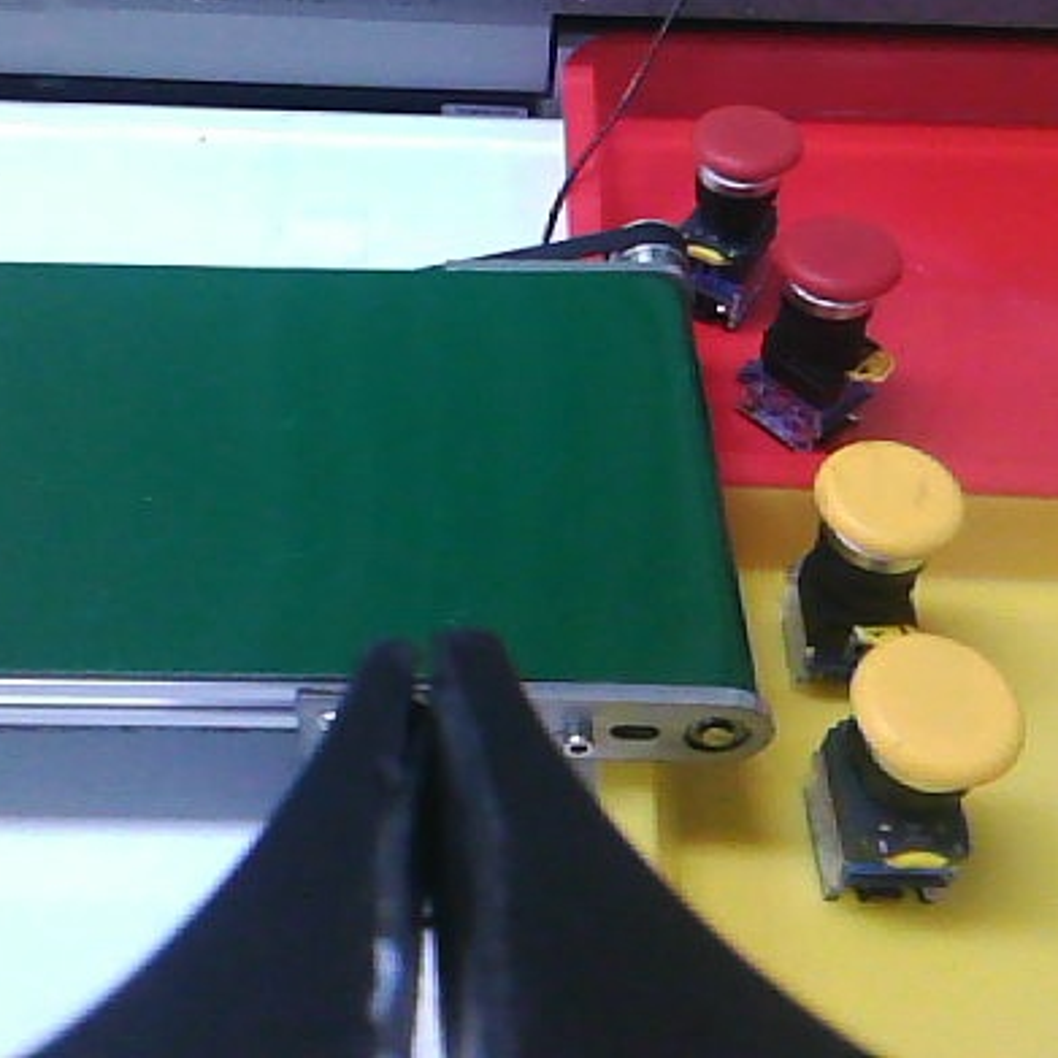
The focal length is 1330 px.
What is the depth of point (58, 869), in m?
0.360
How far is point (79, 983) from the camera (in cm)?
33.9
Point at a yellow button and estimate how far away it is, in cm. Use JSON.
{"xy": [934, 707], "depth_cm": 30.3}
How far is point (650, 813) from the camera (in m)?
0.337
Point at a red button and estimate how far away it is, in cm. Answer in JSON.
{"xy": [845, 261], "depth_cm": 41.0}
